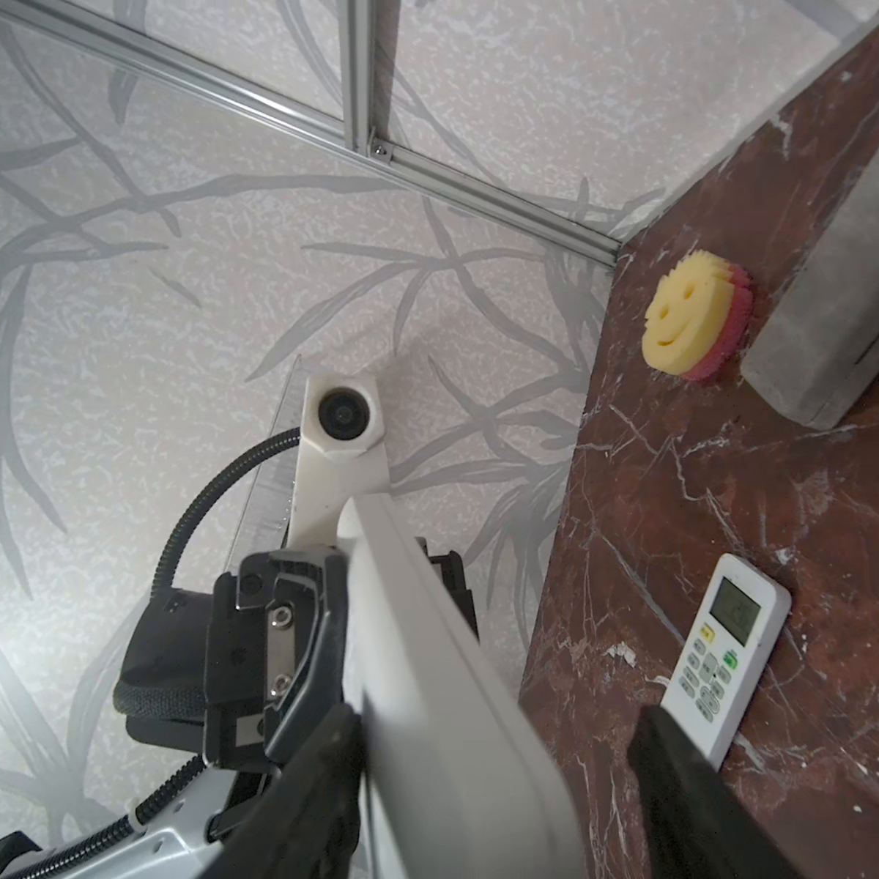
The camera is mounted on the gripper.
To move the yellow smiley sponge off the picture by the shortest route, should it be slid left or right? right
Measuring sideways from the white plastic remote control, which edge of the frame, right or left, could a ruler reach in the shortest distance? right
